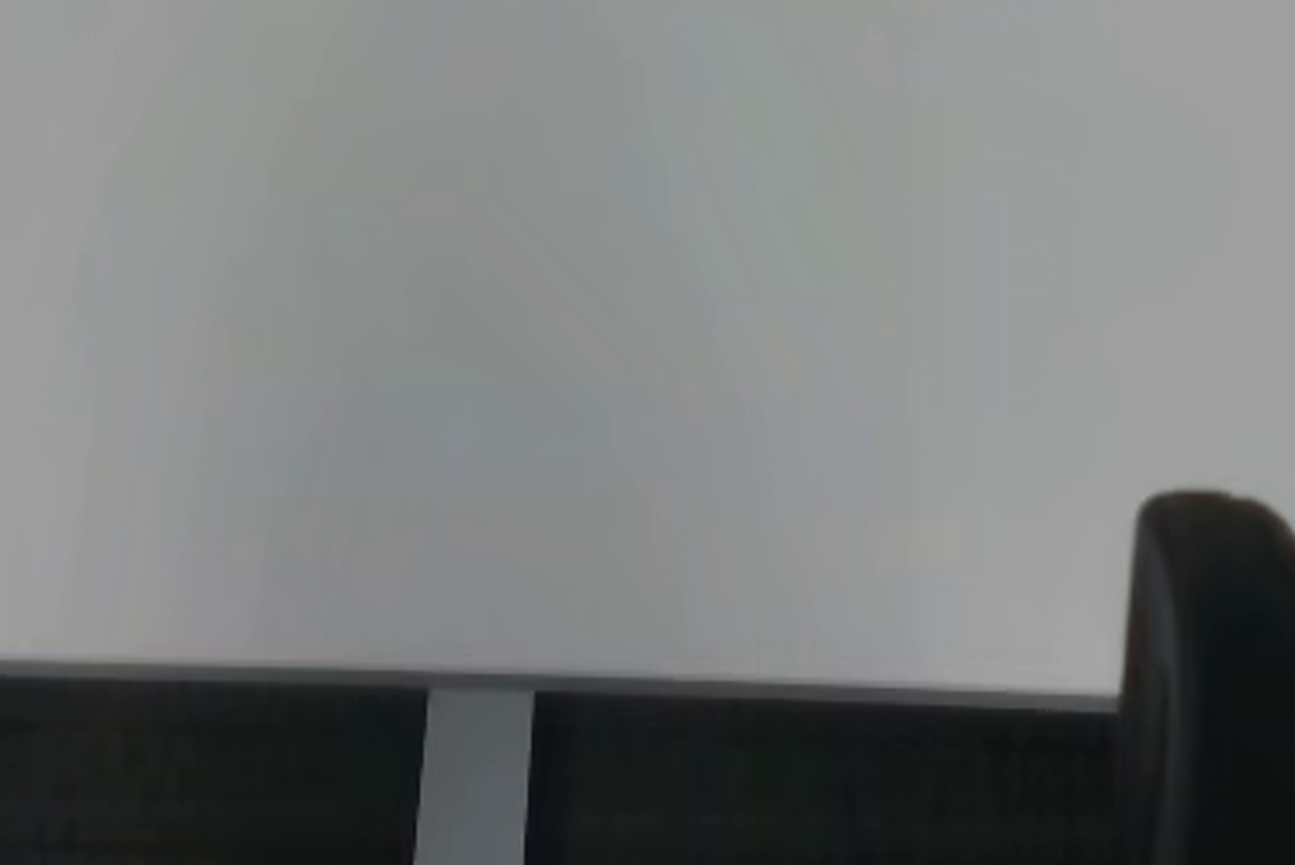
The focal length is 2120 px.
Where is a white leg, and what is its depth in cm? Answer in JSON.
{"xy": [470, 859], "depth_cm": 120.3}
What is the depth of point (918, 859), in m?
1.21
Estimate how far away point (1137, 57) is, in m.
0.54
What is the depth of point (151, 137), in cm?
53.0
